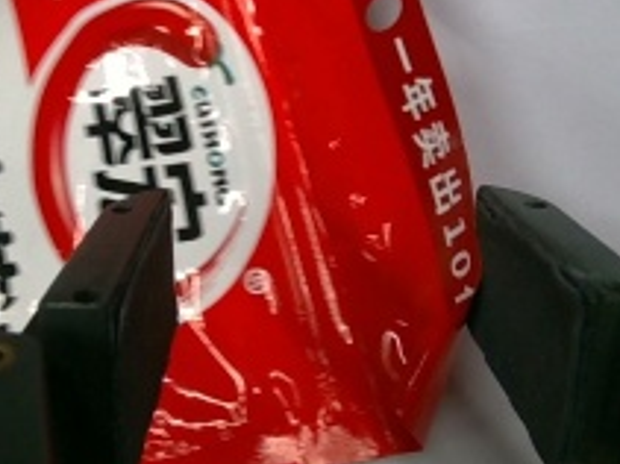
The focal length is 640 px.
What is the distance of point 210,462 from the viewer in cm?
13.3

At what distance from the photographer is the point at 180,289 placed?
139 millimetres

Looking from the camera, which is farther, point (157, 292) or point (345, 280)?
point (345, 280)

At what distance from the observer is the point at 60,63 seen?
159mm

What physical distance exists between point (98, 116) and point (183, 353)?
0.063m

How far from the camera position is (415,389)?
0.125 m

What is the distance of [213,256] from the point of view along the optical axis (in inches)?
5.51

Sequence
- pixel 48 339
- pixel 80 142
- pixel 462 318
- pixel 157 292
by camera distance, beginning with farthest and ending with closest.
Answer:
pixel 80 142, pixel 462 318, pixel 157 292, pixel 48 339

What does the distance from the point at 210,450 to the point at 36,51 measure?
4.30 inches

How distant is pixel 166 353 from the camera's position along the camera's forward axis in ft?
0.317

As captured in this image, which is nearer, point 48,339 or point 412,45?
point 48,339

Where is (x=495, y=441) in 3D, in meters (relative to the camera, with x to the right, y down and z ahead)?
(0.034, 0.039, 0.124)

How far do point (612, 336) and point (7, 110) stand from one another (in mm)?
148

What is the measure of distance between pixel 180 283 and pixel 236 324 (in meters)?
0.016

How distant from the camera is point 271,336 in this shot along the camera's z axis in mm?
133

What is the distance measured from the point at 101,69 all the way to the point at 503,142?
98 millimetres

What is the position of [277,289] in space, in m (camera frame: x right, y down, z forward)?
(-0.007, 0.012, 0.135)

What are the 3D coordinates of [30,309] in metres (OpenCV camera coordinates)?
(-0.066, 0.018, 0.148)

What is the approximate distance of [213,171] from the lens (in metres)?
0.144

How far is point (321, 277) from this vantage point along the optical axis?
133 millimetres

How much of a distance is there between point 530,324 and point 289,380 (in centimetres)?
6.0

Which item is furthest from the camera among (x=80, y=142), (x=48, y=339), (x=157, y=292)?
(x=80, y=142)

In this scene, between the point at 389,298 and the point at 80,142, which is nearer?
the point at 389,298
